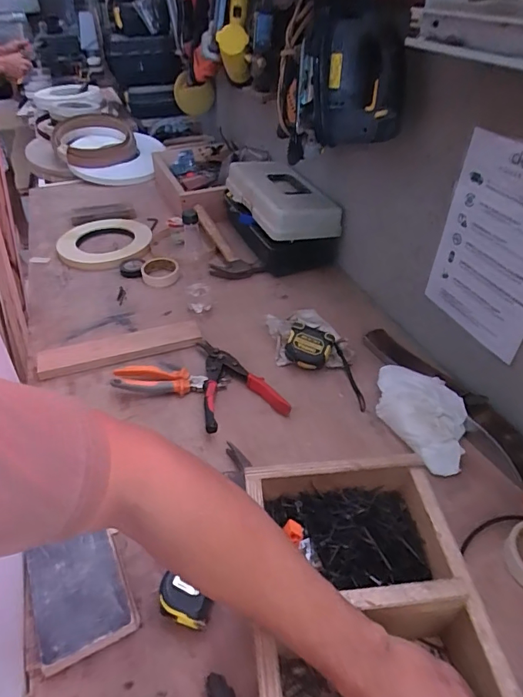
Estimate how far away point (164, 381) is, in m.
0.772
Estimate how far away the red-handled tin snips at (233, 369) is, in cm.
78.2
